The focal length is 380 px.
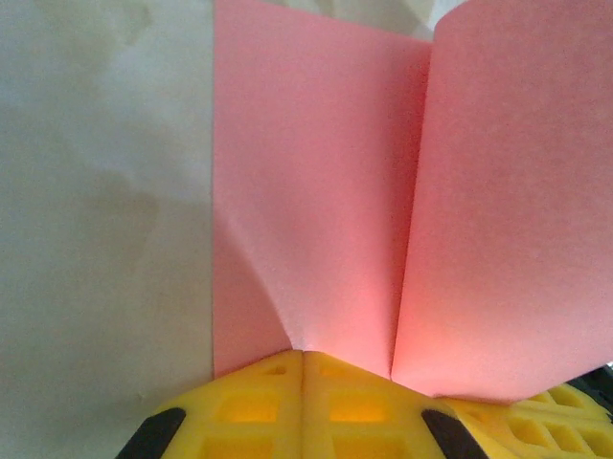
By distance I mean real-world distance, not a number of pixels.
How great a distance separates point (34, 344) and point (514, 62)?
0.284ft

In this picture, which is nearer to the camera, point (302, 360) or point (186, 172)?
point (186, 172)

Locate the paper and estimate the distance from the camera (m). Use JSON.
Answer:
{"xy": [316, 192], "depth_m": 0.078}

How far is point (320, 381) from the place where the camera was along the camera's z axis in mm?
75

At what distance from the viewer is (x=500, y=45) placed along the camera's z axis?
0.061 m

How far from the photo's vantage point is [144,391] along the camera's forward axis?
0.070 m

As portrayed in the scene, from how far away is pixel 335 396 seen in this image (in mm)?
71

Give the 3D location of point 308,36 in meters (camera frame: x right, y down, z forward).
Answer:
(0.002, -0.034, 0.065)

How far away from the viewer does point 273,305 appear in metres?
0.082

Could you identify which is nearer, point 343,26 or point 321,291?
point 343,26

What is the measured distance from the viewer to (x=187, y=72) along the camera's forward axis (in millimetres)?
55

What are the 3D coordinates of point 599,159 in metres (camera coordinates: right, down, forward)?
(0.048, -0.012, 0.060)

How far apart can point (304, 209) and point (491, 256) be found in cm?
4.1

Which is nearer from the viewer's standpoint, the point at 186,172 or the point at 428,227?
the point at 186,172

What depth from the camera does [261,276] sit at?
0.077 meters

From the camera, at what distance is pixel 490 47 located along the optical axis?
0.204 feet

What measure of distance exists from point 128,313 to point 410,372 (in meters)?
0.084
